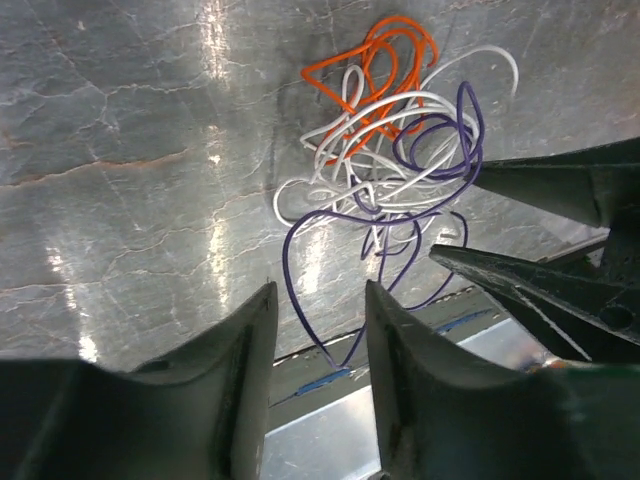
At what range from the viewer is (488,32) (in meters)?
0.195

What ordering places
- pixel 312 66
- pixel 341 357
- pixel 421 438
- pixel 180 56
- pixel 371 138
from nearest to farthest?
pixel 421 438 < pixel 180 56 < pixel 312 66 < pixel 371 138 < pixel 341 357

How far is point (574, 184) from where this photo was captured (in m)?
0.171

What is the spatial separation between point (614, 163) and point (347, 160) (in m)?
0.113

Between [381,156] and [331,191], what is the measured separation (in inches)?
1.27

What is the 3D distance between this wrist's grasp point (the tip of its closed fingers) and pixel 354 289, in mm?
145

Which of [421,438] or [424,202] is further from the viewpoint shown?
[424,202]

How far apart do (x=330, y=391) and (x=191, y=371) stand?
0.341 meters

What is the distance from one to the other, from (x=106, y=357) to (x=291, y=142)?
0.150m

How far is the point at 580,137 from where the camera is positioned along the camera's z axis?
1.042ft

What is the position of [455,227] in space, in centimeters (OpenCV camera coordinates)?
(10.1, -1.1, 30.7)

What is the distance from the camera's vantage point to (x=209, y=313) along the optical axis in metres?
0.226

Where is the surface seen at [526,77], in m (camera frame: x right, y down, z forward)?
(0.120, -0.098, 0.233)

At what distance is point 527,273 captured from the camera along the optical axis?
15.6 centimetres

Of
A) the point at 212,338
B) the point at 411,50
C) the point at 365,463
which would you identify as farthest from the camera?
the point at 365,463

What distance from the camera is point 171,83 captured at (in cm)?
13.7

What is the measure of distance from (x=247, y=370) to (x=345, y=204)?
0.489 feet

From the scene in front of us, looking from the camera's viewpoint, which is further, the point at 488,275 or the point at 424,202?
the point at 424,202

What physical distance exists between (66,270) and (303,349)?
190 millimetres

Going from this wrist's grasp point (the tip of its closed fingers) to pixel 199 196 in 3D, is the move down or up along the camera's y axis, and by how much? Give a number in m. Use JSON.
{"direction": "up", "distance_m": 0.039}

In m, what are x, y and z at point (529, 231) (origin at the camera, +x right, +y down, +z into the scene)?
(0.203, -0.009, 0.390)

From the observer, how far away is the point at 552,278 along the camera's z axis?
0.492ft

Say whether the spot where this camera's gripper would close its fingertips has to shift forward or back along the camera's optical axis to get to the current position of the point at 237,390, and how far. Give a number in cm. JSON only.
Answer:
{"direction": "back", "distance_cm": 7.1}

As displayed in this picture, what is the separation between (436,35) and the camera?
18.0cm

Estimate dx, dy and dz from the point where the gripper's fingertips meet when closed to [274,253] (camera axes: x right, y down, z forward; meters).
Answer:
(-0.027, -0.012, 0.072)

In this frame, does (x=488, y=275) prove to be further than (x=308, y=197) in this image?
No

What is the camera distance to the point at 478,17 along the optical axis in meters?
0.186
